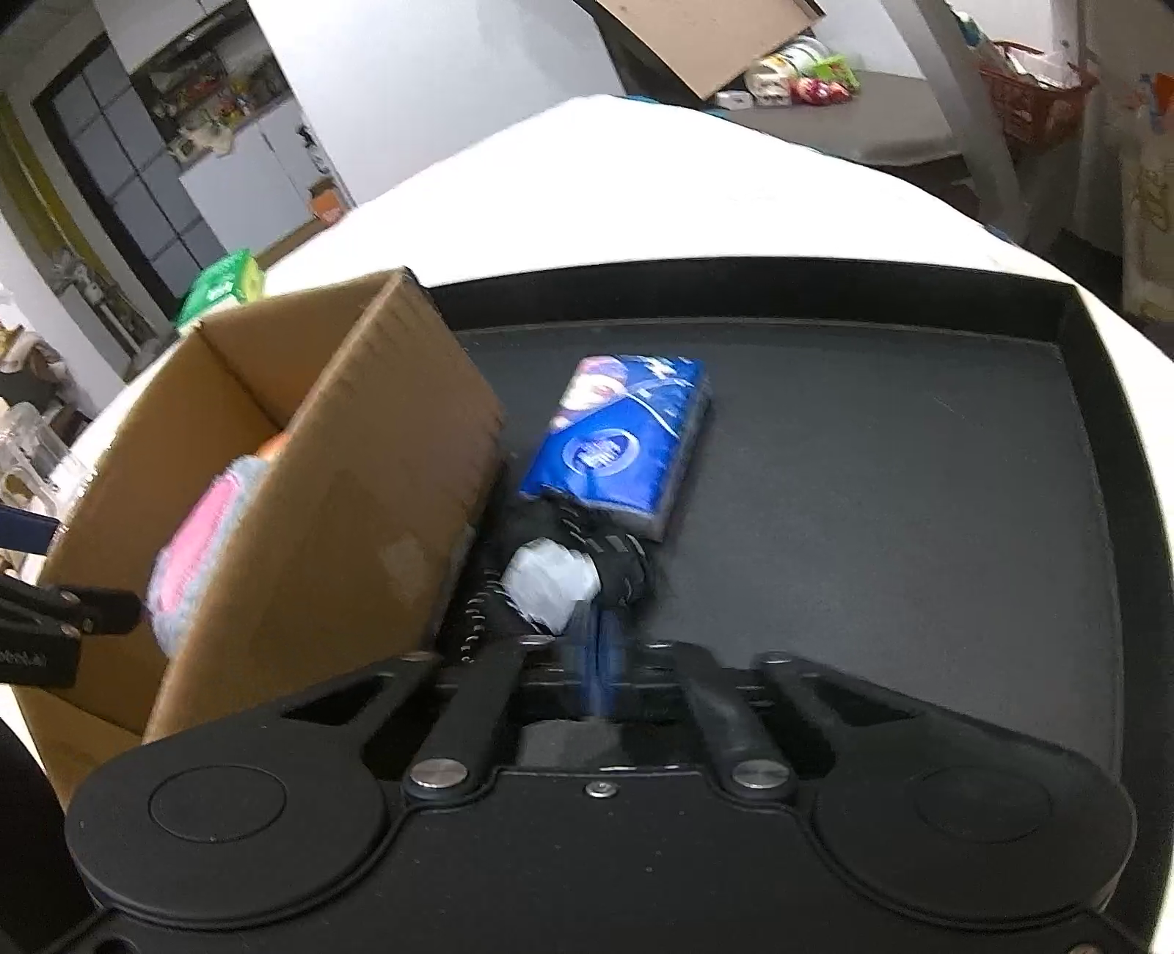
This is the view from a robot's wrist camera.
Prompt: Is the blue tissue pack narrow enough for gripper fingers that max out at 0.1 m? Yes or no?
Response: yes

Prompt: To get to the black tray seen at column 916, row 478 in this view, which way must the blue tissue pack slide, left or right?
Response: right

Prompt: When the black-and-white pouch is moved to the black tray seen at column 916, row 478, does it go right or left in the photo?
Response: right

